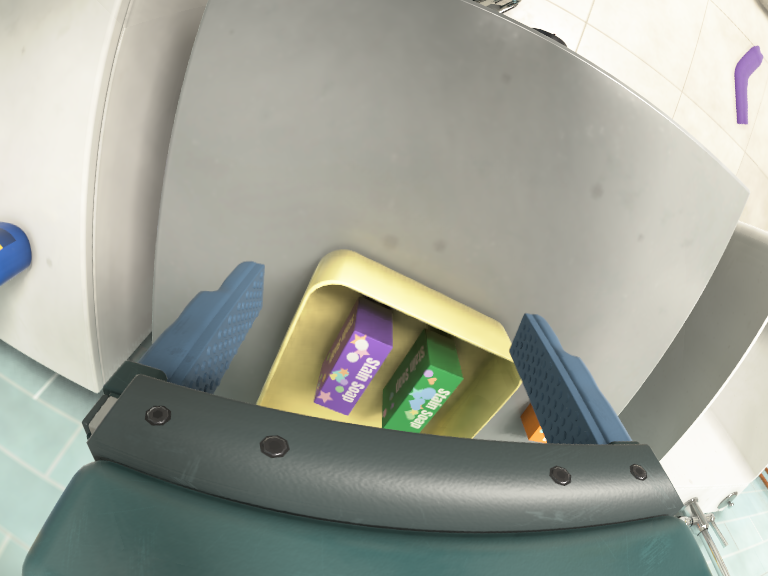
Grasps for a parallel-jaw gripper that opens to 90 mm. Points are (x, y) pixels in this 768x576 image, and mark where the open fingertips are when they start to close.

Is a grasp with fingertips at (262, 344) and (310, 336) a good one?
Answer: Yes

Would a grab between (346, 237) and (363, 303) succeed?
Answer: Yes

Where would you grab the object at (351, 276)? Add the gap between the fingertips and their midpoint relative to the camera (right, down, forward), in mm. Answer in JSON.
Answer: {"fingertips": [[363, 239], [370, 308]], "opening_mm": 60, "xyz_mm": [-13, -10, 305]}

